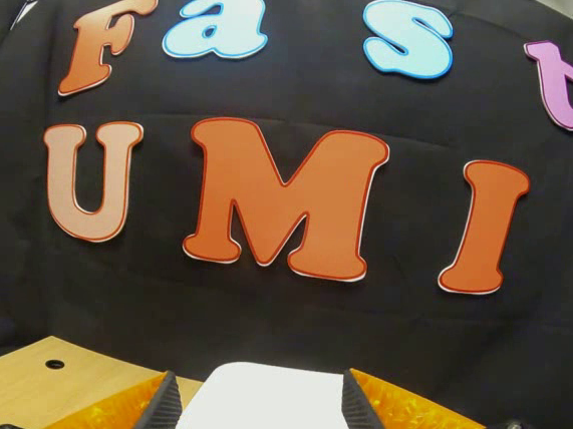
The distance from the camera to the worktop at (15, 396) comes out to 376 millimeters.
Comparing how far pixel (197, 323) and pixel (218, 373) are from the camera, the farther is pixel (197, 323).
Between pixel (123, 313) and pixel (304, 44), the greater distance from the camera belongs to pixel (123, 313).
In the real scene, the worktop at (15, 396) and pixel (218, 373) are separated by 539 millimeters, point to point.
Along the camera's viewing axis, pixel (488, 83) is 474 millimeters out.
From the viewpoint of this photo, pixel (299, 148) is 534 millimeters away.
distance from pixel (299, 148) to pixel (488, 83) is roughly 406 millimeters
